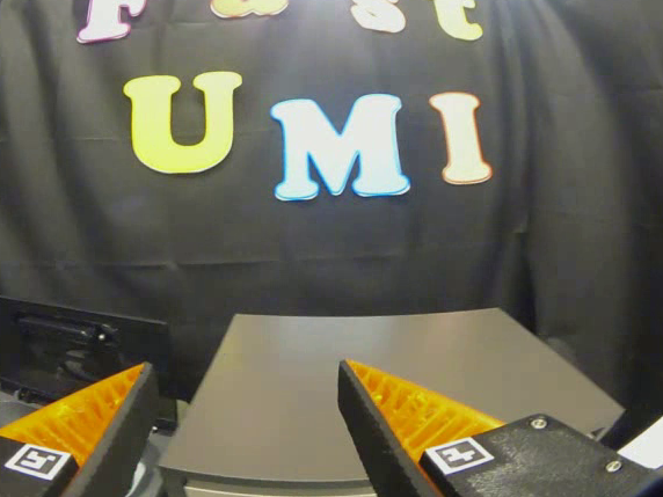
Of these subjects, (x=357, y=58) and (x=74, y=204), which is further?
(x=357, y=58)

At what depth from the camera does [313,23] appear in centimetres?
89.0

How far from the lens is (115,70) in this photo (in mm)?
806

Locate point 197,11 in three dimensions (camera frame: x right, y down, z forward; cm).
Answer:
(-35.0, -78.0, 83.3)

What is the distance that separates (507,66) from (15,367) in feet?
4.879

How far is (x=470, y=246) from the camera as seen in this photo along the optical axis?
1.019m

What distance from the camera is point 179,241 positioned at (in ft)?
3.069

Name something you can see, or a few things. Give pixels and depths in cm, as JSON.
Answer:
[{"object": "grey metal cabinet", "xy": [289, 394], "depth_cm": 31.9}, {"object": "washing machine", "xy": [12, 410], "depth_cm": 44.0}]

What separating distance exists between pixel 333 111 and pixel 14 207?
2.972ft

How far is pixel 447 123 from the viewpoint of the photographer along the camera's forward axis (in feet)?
3.136

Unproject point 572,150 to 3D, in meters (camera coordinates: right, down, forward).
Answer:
(0.681, -0.275, 0.860)

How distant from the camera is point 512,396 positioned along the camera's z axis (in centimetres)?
30.1

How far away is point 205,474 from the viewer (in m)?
0.207

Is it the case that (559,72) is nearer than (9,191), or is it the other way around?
(9,191)

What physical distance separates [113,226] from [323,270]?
0.576 metres

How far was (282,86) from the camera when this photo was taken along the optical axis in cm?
91.2

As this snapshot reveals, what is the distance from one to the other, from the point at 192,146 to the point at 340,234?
469 mm
